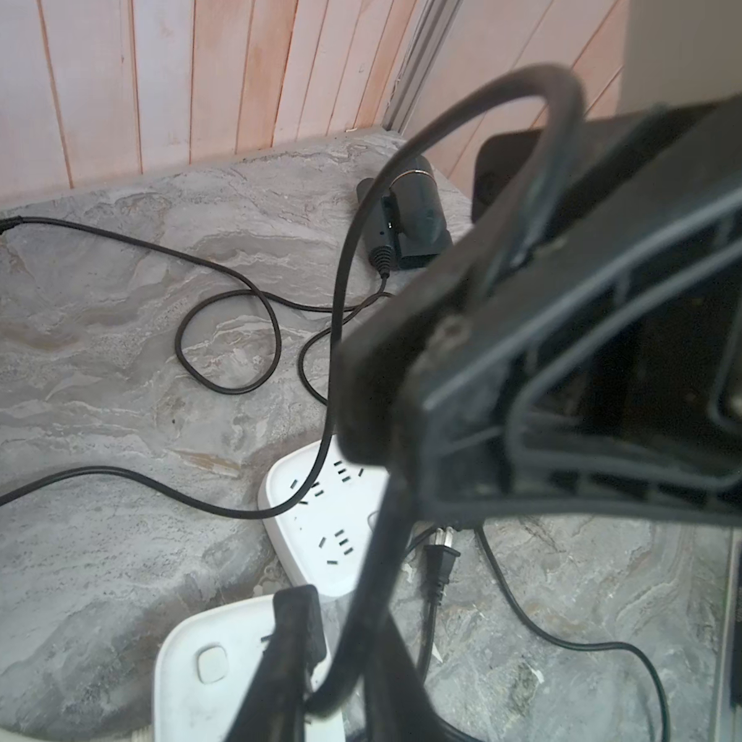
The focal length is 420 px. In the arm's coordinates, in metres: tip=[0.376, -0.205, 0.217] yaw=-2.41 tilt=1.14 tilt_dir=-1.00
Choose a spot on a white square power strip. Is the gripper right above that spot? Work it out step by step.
White square power strip: at (318, 534)
Where the gripper would land: (335, 614)
Offset right in the picture ≈ 0.045 m (as if seen from straight overhead; perspective puts the point's pixel left of the landing spot)
Offset up in the picture ≈ 0.073 m
Picture right, in the arm's axes = (cos(yaw), sin(yaw)) = (cos(-2.41), sin(-2.41)) = (-0.744, -0.668)
Picture up, in the arm's axes = (-sin(yaw), cos(yaw)) = (0.668, -0.744)
Move = offset right × picture right + offset up × picture up = 0.045 × (-0.744, -0.668) + 0.073 × (0.668, -0.744) = (0.015, -0.084) m
Goal = tip + move = (0.376, -0.205) + (0.015, -0.084) = (0.391, -0.289) m
Distance to move = √(0.015² + (-0.084)²) = 0.085 m
Lined up (within 0.02 m)? 0.085 ≥ 0.02, so no
